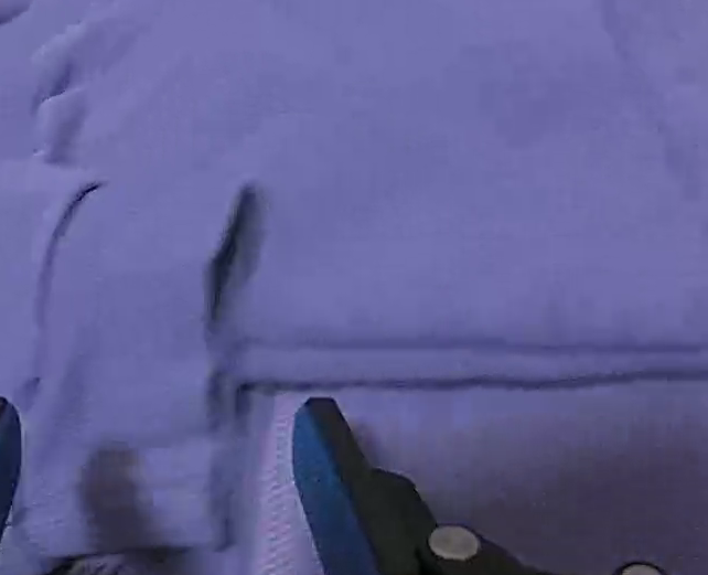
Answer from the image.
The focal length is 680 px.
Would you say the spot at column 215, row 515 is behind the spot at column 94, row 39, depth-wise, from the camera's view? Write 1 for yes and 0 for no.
0
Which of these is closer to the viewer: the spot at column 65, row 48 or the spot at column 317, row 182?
The spot at column 317, row 182
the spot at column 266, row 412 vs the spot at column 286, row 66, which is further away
The spot at column 286, row 66
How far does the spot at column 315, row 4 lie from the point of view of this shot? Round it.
20 centimetres
